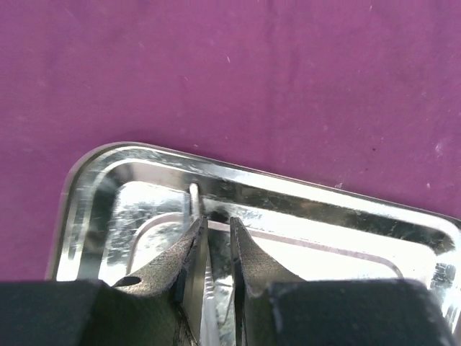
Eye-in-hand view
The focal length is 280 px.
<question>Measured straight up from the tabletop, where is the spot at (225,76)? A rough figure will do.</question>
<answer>0 in</answer>
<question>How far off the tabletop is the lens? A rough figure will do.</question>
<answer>6 in</answer>
